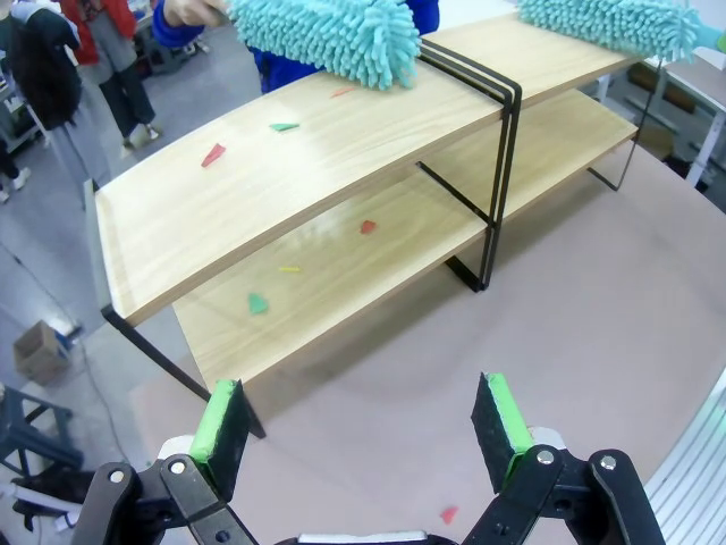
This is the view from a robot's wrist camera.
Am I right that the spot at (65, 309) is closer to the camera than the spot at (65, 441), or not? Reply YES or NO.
NO
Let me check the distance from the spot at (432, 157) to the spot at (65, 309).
around 2.15 meters
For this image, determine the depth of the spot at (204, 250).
around 0.30 meters
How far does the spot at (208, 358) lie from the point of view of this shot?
around 0.45 meters
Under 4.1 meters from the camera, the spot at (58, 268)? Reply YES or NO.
YES
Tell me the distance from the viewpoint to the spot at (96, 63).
around 1.93 meters
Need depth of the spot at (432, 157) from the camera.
around 0.60 meters
